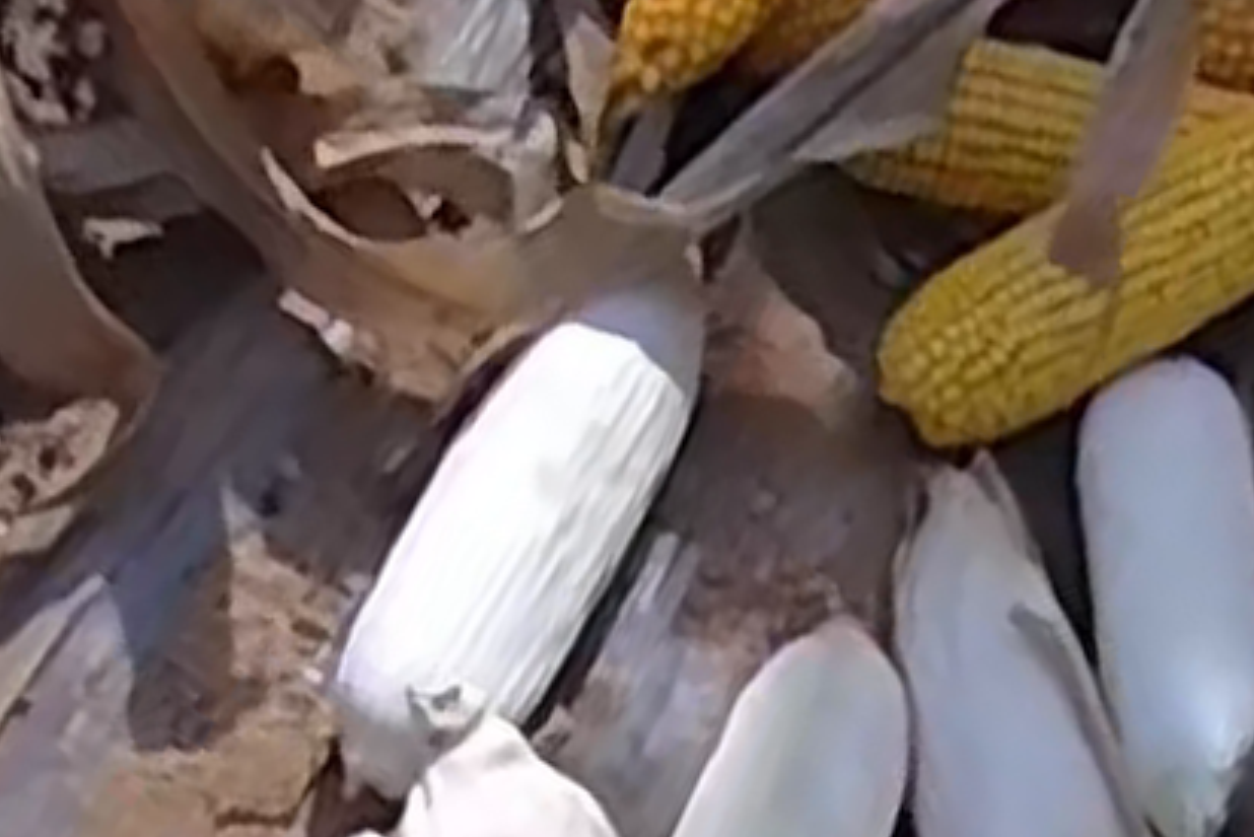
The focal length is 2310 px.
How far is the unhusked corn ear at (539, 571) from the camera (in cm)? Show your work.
Edge pixels: (668, 283), (377, 796)
Physical size ≈ 17.6 cm
Size in the image = √((668 - 377)² + (796 - 283)²) = 590 px
Depth = focal length × physical size / size in the image = 2310 × 17.6 / 590 = 68.9 cm
